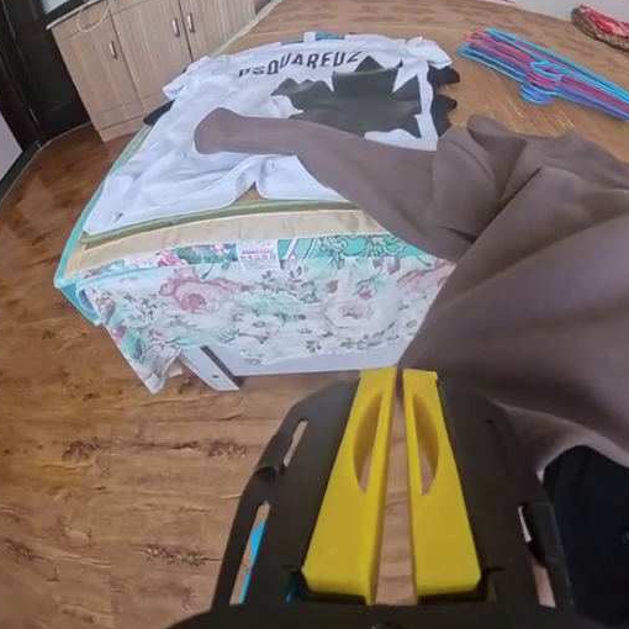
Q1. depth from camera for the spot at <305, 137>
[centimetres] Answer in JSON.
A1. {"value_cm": 51}

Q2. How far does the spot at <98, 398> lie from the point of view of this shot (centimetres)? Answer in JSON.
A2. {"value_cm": 113}

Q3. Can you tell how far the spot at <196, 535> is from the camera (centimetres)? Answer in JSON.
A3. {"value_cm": 84}

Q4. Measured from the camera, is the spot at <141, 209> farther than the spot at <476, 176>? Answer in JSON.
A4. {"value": true}

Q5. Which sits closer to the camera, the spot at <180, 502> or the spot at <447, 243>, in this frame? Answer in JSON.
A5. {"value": "spot at <447, 243>"}

